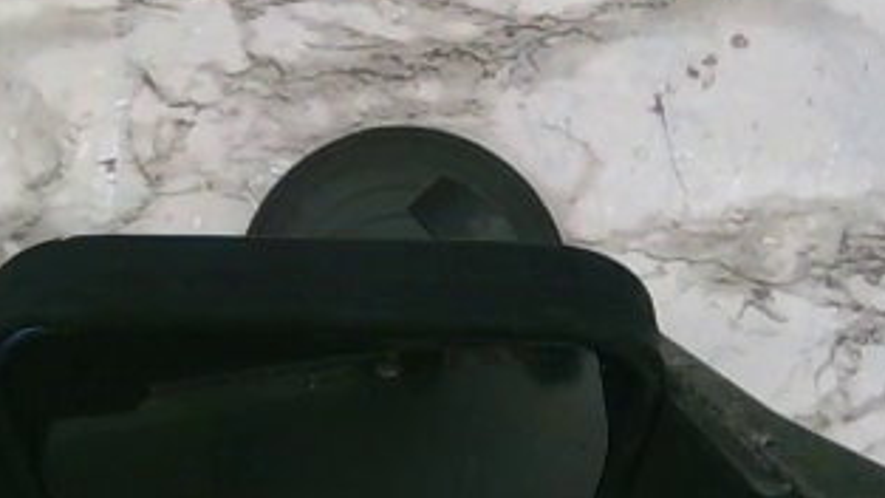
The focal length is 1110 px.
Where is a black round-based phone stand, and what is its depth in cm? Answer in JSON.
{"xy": [394, 179], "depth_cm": 37.2}
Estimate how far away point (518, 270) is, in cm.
11.3
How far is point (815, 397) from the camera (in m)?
0.366
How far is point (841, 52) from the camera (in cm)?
37.8
